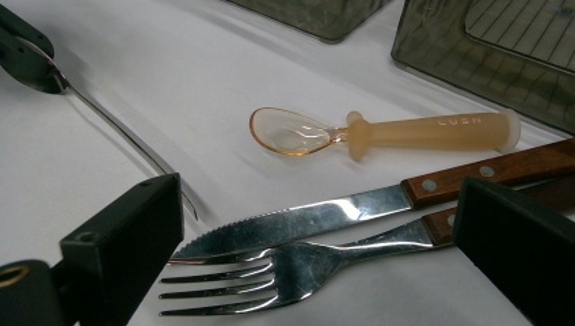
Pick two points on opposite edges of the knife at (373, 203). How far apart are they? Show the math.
True size: about 1.3 cm
Endpoints: (370, 190), (377, 217)
Size in pixels = sqrt((377 - 370)^2 + (217 - 190)^2) = 28 px
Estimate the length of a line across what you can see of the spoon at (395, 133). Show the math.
True size: about 13.4 cm
Endpoints: (251, 133), (518, 134)
Size in pixels = sqrt((518 - 251)^2 + (134 - 133)^2) = 267 px
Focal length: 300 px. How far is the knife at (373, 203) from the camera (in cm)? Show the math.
Depth = focal length * true size / size in pixels = 300 * 1.3 / 28 = 13.9 cm
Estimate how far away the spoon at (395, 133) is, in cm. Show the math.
Depth = focal length * true size / size in pixels = 300 * 13.4 / 267 = 15.1 cm
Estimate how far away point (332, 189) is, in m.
0.140
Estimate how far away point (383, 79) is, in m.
0.183
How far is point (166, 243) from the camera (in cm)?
7.3
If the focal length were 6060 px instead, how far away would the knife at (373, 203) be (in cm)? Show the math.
Depth = focal length * true size / size in pixels = 6060 * 1.3 / 28 = 281.4 cm
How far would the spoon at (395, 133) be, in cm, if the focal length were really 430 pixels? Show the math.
Depth = focal length * true size / size in pixels = 430 * 13.4 / 267 = 21.6 cm
